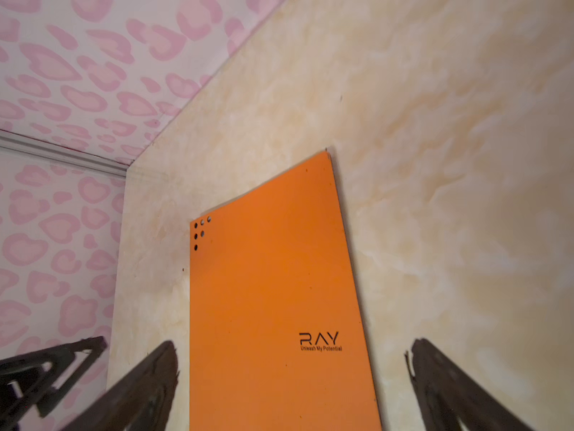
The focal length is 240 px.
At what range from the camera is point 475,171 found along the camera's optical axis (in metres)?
0.145

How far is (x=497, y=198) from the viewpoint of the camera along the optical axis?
136mm

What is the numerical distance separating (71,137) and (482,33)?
2.604 ft

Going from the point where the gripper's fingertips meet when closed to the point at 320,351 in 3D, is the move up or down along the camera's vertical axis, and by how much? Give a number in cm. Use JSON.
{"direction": "down", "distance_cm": 5.4}

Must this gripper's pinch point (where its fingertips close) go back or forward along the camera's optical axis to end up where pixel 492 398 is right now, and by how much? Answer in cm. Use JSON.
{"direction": "back", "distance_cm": 3.2}

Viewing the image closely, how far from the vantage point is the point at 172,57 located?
0.415m

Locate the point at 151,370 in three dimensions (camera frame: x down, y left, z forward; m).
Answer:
(0.047, 0.044, 0.079)

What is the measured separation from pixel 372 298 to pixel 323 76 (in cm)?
20.2

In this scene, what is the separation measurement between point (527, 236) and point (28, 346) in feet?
2.836

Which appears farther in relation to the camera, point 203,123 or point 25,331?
point 25,331

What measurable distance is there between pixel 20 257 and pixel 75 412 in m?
0.364

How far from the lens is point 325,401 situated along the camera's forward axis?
0.189m

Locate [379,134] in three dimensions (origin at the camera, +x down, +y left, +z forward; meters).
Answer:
(-0.061, -0.075, 0.194)

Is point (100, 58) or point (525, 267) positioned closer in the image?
point (525, 267)

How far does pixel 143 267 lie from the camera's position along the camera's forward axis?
509 mm

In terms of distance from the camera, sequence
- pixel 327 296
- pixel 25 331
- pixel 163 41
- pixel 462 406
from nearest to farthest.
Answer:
pixel 462 406, pixel 327 296, pixel 163 41, pixel 25 331

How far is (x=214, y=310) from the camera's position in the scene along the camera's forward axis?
12.02 inches

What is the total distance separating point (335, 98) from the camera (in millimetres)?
229

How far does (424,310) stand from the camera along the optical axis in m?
0.152

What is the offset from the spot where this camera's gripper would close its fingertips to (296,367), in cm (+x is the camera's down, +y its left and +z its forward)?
(7.5, -0.8, 11.7)

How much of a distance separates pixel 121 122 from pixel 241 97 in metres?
0.385

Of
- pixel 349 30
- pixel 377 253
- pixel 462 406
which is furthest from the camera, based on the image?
pixel 349 30

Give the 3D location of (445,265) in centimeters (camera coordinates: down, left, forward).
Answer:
(2.9, -9.9, 14.8)

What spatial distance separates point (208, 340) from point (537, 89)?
364 millimetres

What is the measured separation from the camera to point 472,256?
0.140 metres

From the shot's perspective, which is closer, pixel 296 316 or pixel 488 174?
pixel 488 174

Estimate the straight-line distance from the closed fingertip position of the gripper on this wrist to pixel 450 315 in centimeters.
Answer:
11.0
